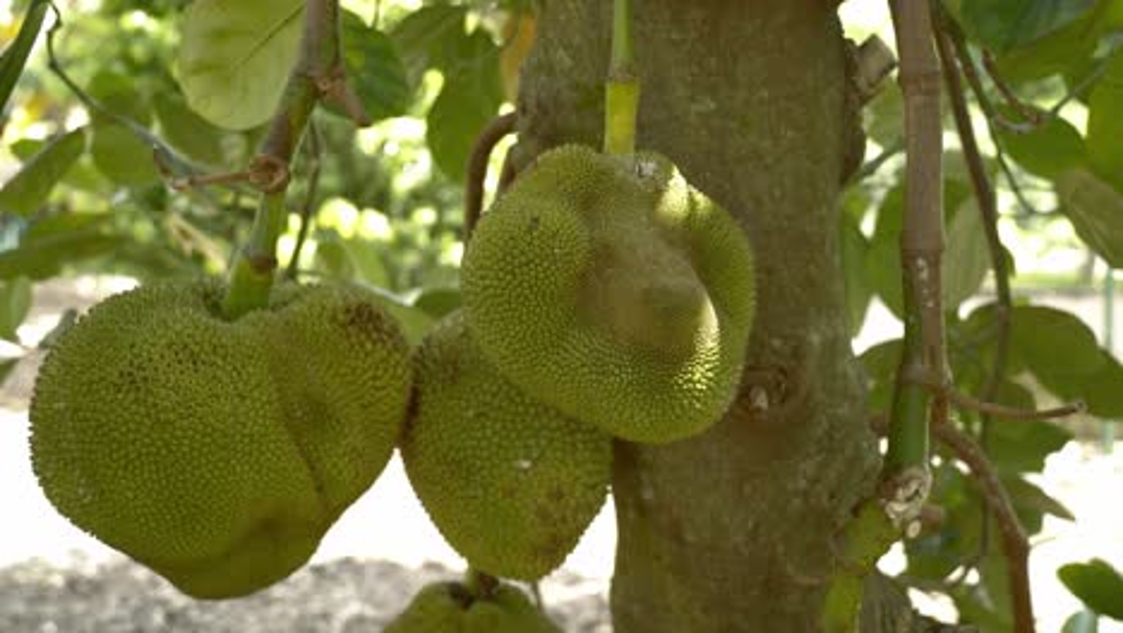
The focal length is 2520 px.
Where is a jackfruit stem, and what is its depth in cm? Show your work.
Position in the image: (257, 260)
Opposite edges: (236, 317), (279, 193)
Size in pixels = sqrt((279 - 236)**2 + (317 - 193)**2) = 131 px
Physical size ~ 8.6 cm
Depth = focal length * physical size / size in pixels = 2520 * 8.6 / 131 = 165.4 cm
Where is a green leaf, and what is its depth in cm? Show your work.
Position in the image: (464, 104)
Opposite edges: (445, 171), (485, 34)
Size in pixels = sqrt((485 - 445)**2 + (171 - 34)**2) = 143 px
Physical size ~ 14.1 cm
Depth = focal length * physical size / size in pixels = 2520 * 14.1 / 143 = 248.5 cm
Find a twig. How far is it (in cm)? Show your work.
Position in the image: (308, 197)
Opposite edges: (293, 279), (317, 128)
Size in pixels = sqrt((317 - 293)**2 + (279 - 128)**2) = 153 px
Physical size ~ 14.3 cm
Depth = focal length * physical size / size in pixels = 2520 * 14.3 / 153 = 235.5 cm
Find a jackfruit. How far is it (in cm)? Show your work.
Position in the image: (219, 425)
Opposite edges: (32, 463), (411, 382)
Size in pixels = sqrt((411 - 32)**2 + (463 - 382)**2) = 388 px
Physical size ~ 24.9 cm
Depth = focal length * physical size / size in pixels = 2520 * 24.9 / 388 = 161.7 cm
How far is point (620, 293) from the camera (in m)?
1.575
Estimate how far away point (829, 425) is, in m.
1.794
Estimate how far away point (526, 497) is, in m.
1.686
